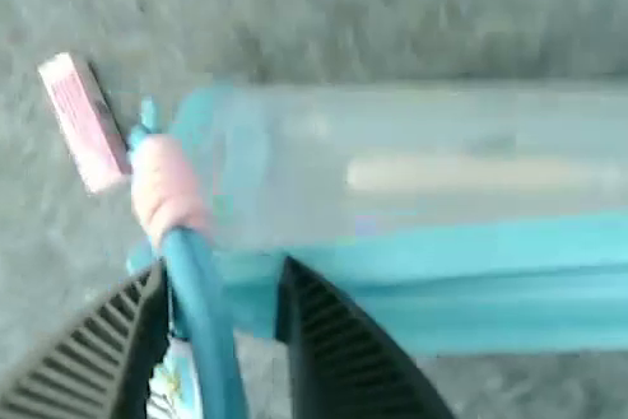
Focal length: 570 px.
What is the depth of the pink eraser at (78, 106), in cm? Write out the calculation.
Actual span ≈ 5.3 cm
Opposite edges: (57, 55), (112, 184)
Apparent span = √((112 - 57)² + (184 - 55)²) = 140 px
Distance from the camera = focal length · actual span / apparent span = 570 · 5.3 / 140 = 21.6 cm
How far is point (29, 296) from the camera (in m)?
0.237
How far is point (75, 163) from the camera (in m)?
0.227
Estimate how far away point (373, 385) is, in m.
0.091
